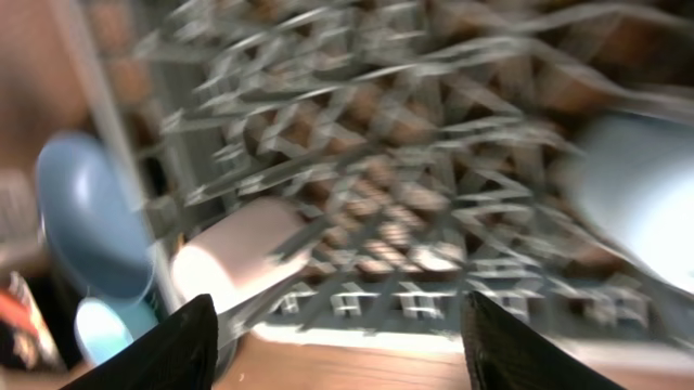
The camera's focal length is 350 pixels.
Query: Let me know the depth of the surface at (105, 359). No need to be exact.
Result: 0.49 metres
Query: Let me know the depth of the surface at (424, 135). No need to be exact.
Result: 0.25 metres
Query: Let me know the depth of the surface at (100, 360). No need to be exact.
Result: 0.49 metres
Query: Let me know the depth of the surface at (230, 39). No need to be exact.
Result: 0.29 metres
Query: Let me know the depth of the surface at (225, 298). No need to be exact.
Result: 0.25 metres
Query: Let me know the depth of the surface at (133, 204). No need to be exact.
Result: 0.27 metres
